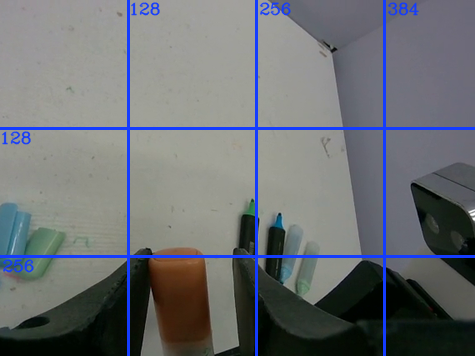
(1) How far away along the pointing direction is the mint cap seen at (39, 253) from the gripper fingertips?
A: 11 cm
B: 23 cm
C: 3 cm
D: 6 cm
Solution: D
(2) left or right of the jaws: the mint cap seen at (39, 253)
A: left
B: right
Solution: A
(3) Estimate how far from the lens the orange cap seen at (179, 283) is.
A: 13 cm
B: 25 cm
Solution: A
